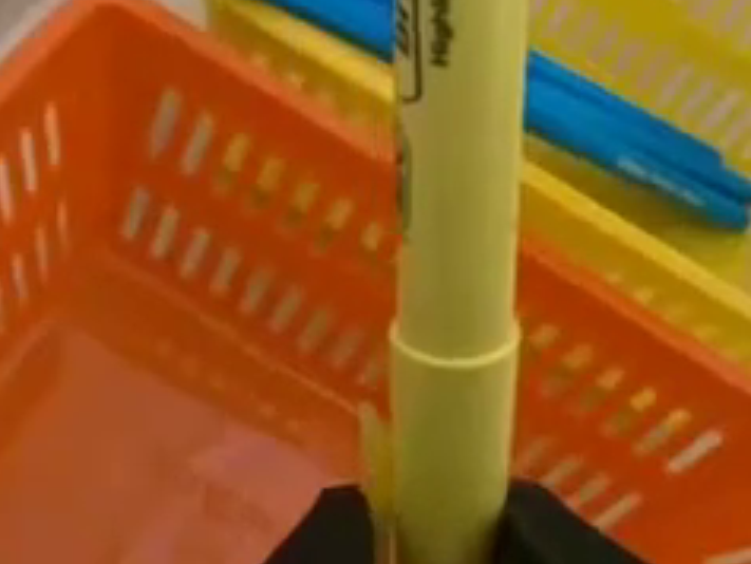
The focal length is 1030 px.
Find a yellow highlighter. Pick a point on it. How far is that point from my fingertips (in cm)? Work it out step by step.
Where the fingertips would meet: at (430, 527), depth ≈ 10.9 cm
Yellow highlighter: at (445, 156), depth ≈ 8.4 cm
Forward = object depth − fingertip depth = 8.4 − 10.9 = -2.5 cm
Right of the fingertips ≈ -0.1 cm
Down from the fingertips ≈ -3.5 cm
Total distance = √(forward² + right² + down²) = √((-2.5)² + (-0.1)² + (-3.5)²) = 4.3 cm
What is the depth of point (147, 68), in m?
0.172
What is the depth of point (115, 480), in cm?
18.8
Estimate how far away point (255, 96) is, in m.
0.169
